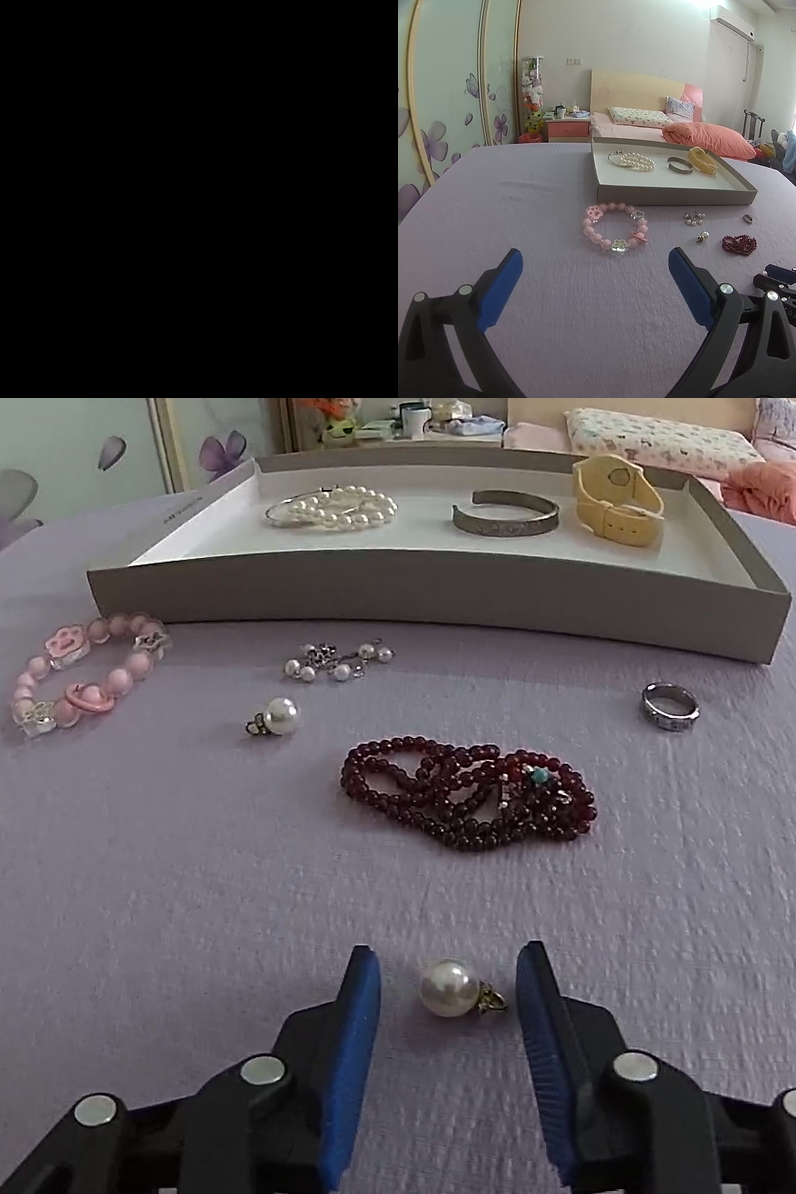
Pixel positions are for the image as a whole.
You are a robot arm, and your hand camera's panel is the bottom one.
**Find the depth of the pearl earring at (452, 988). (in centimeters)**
about 11.8 centimeters

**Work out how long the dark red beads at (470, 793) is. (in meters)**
about 0.074 meters

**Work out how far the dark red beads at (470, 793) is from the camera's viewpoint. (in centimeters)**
about 16.4 centimeters

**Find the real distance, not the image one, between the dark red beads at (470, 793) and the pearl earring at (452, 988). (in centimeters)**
about 6.4 centimeters

